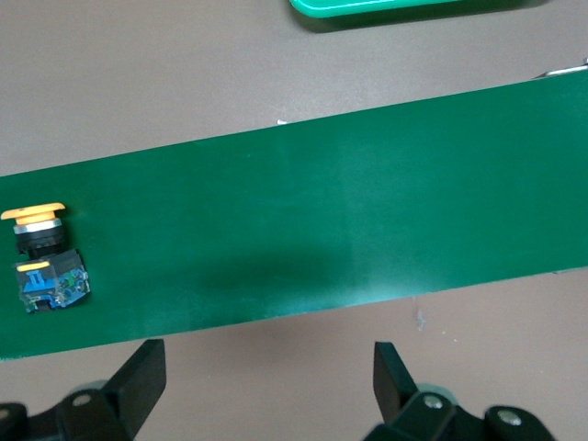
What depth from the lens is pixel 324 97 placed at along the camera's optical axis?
33.4cm

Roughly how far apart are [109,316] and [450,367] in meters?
0.33

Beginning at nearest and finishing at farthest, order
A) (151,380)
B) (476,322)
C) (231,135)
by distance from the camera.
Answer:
(151,380), (231,135), (476,322)

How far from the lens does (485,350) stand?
359mm

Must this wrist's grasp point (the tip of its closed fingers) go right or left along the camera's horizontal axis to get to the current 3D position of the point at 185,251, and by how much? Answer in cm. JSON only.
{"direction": "left", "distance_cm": 7.6}

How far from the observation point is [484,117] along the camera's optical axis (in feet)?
0.86

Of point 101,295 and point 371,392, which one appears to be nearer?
point 101,295

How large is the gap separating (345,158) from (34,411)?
41.9 centimetres

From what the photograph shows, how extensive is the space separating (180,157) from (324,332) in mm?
218

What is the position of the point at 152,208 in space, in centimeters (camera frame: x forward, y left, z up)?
(27.6, 11.2, 1.1)

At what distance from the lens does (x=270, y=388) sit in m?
0.37

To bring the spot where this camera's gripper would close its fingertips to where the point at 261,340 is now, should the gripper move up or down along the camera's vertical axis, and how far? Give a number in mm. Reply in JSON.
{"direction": "down", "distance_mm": 61}

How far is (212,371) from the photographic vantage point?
0.37 meters

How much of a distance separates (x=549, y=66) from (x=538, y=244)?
176mm

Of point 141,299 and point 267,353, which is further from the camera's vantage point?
point 267,353

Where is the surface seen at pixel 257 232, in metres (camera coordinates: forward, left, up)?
(0.276, 0.030, -0.008)

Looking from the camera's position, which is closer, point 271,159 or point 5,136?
point 271,159

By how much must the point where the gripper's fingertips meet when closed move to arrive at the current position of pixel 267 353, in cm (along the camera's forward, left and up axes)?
(20.1, 1.8, -7.5)

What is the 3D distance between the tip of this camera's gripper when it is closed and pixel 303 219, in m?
0.13

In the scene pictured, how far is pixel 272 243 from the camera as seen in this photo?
27.7 cm

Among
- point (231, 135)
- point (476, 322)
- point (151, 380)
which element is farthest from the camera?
point (476, 322)

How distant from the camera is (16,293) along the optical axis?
285 millimetres

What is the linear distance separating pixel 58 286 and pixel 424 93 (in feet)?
1.14

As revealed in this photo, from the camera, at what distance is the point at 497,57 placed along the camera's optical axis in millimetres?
326

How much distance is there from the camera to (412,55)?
32.7 cm

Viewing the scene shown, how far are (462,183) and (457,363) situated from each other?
0.659ft

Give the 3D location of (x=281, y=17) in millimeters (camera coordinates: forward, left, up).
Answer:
(326, 14, 189)
